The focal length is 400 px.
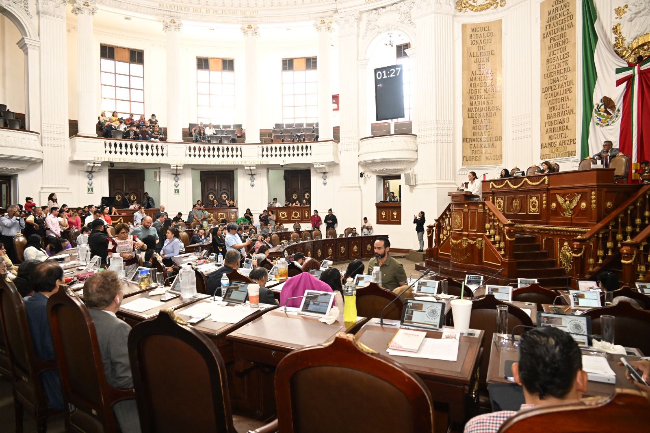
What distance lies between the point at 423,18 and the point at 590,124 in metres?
7.29

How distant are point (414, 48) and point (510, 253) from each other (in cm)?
1036

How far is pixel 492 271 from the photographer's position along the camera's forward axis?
8.38 meters

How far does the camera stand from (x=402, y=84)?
15.5 metres

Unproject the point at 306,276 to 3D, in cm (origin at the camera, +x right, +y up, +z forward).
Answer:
(-18, -59, 392)

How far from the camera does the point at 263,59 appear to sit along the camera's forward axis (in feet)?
66.0

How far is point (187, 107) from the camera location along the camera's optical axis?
762 inches

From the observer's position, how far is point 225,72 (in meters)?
20.1

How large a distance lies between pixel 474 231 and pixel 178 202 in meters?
12.7

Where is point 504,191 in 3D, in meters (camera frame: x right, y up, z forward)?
(4.43, 0.63, 9.76)

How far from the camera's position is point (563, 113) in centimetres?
1195

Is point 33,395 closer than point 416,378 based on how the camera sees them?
No

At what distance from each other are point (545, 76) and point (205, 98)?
15.0 meters

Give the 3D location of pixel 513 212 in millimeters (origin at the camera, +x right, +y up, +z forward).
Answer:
(4484, 102, 9438)

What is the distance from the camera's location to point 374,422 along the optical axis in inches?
56.2

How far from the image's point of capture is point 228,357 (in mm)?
2918

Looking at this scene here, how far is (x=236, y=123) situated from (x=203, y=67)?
10.2 feet

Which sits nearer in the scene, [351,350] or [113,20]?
[351,350]

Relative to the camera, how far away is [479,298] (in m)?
3.36

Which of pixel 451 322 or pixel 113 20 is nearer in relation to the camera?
pixel 451 322

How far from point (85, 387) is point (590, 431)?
2.61 meters

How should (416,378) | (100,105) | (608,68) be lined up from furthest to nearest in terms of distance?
(100,105) → (608,68) → (416,378)

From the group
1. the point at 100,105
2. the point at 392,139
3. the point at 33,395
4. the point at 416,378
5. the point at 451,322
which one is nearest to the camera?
the point at 416,378
